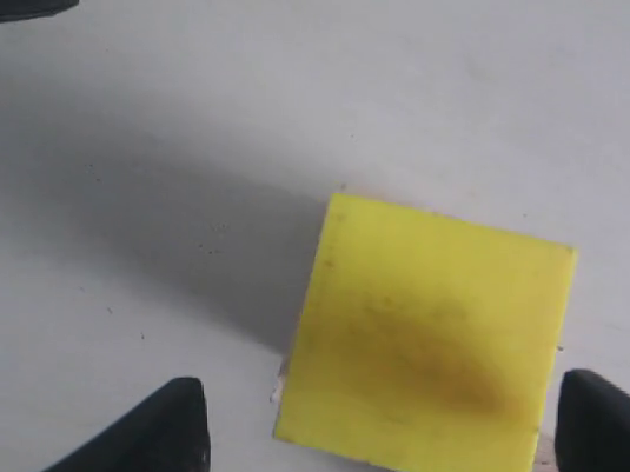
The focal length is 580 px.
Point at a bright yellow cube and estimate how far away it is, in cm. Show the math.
Position in the image: (422, 357)
Endpoints: (397, 470), (456, 219)
Size in pixels = √((456 − 397)² + (470 − 219)²) = 258 px
Real size ≈ 6.0 cm
Depth = focal length × real size / size in pixels = 580 × 6.0 / 258 = 13.5 cm
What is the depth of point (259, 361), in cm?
27.7
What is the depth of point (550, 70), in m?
0.279
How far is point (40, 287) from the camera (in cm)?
28.3
